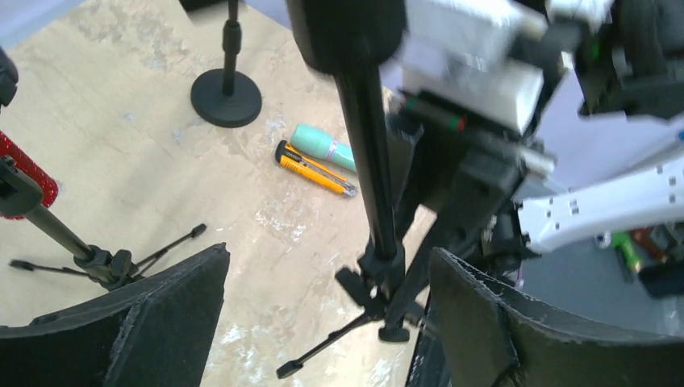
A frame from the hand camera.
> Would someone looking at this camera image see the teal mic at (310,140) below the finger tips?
no
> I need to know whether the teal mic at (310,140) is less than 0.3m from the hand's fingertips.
no
